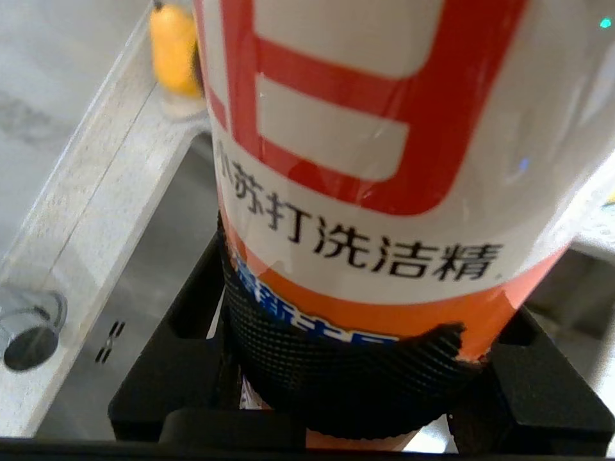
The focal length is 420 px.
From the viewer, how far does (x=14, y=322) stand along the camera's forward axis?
34.3cm

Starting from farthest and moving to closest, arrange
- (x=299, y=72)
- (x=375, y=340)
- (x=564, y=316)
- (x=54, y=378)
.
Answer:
1. (x=54, y=378)
2. (x=564, y=316)
3. (x=375, y=340)
4. (x=299, y=72)

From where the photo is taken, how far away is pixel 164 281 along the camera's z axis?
484mm

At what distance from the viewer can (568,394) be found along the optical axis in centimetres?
7.7

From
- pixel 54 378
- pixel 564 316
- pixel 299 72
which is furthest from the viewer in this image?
pixel 54 378

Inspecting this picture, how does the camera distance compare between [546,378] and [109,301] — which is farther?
[109,301]

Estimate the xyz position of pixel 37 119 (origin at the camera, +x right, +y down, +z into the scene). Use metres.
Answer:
(-0.283, -0.117, 0.430)

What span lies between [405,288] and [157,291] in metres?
0.466

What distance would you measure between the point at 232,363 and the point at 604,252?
26.6 cm

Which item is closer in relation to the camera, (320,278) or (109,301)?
(320,278)

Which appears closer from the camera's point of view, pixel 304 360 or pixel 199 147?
pixel 304 360

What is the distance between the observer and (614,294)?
25.5 centimetres

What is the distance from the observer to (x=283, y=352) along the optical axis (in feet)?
0.245

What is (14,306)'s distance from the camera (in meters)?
0.349

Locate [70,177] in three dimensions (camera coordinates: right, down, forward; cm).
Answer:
(-26.9, -6.1, 46.6)

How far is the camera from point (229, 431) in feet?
0.214

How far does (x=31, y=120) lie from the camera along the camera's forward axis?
1.395 ft

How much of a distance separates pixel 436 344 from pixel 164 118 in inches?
18.79

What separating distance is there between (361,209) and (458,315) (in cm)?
2.6

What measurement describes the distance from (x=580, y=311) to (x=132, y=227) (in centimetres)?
42.3

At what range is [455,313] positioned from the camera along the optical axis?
64mm

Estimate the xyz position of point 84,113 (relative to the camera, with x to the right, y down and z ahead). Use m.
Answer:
(-0.252, -0.133, 0.468)
